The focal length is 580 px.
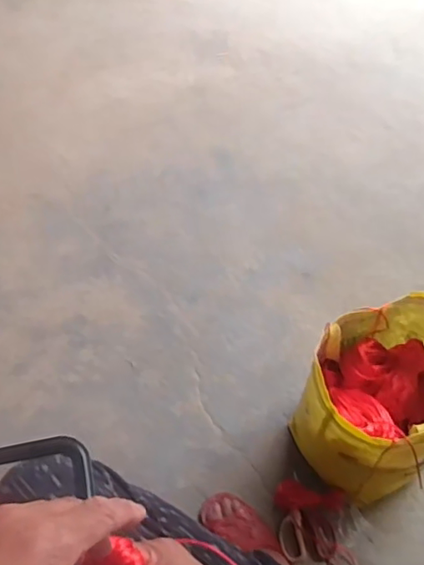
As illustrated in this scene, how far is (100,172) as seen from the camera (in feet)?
4.691

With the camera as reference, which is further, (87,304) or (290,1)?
(290,1)

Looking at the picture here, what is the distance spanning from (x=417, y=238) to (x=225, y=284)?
16.84 inches

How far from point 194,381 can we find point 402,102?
39.39 inches

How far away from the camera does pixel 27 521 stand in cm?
27.2

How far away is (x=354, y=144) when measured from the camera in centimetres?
145.9

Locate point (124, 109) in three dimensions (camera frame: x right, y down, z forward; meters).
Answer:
(-0.233, -0.456, 1.577)

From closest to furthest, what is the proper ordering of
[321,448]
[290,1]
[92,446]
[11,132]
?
[321,448] → [92,446] → [11,132] → [290,1]

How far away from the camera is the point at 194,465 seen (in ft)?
3.183

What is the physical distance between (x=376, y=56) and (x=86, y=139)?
0.867 m

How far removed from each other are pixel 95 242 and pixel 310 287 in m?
0.472

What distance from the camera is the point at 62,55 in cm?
170.3

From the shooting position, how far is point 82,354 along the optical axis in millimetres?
1118

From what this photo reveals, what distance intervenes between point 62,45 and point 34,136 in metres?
0.429

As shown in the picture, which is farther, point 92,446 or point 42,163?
point 42,163

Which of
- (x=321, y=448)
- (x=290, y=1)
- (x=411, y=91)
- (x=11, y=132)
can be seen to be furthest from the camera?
(x=290, y=1)

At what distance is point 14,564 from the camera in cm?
25.4

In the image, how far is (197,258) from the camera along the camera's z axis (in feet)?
3.994

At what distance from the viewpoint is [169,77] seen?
169.7cm

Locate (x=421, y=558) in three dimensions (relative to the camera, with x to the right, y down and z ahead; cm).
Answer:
(31.7, 41.8, 86.5)

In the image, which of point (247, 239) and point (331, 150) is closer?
point (247, 239)

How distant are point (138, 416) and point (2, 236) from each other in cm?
53.8

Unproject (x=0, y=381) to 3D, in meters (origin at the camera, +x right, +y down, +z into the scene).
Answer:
(-0.402, 0.189, 1.076)
